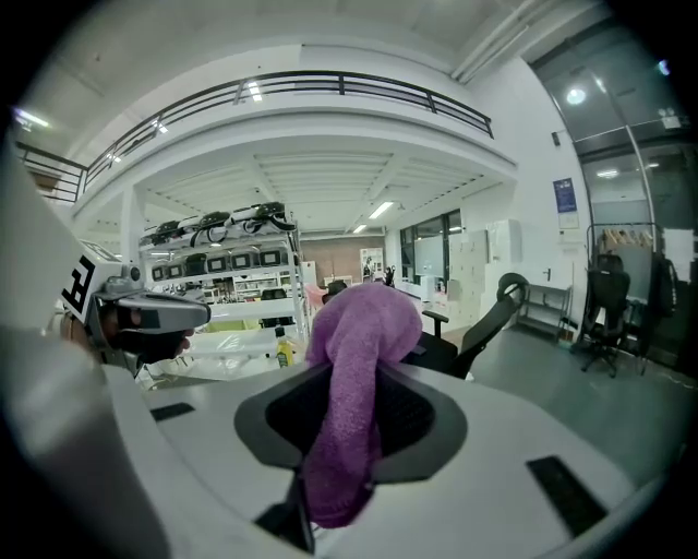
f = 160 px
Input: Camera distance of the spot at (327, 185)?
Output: 279 cm
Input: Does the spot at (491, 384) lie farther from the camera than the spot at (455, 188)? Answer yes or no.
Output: no
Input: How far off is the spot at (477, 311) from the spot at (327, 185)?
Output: 355 cm
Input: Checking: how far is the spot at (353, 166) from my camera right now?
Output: 225 cm
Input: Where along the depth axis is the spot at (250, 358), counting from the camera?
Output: 213 cm
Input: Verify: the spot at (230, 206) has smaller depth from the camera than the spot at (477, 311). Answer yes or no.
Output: no
